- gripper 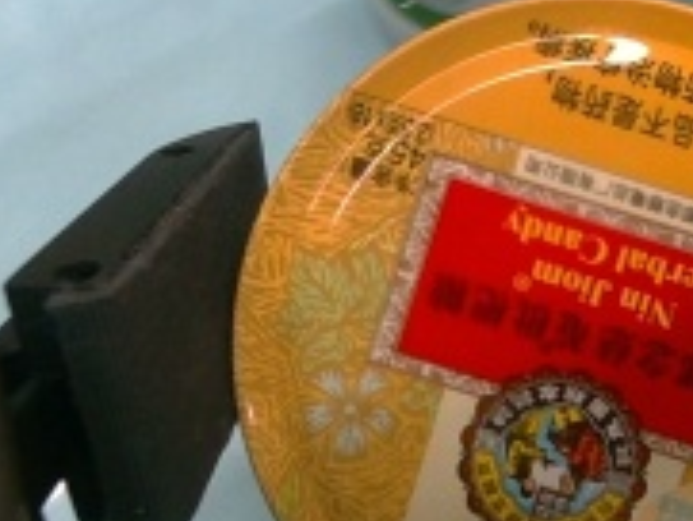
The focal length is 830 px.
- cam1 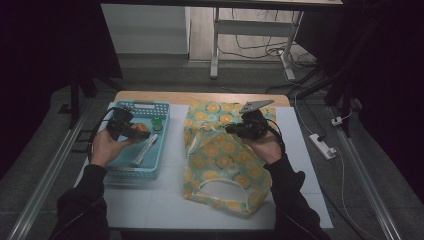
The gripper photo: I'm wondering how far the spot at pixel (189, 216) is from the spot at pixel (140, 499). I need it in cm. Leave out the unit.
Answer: 2.5
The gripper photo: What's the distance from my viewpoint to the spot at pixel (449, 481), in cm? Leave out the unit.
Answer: 7.3
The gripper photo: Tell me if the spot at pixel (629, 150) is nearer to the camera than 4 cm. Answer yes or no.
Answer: No
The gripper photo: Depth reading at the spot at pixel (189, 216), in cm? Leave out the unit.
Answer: 8.1
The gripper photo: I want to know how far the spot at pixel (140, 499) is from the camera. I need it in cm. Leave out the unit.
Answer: 7.3
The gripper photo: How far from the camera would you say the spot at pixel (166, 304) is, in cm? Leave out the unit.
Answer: 7.6
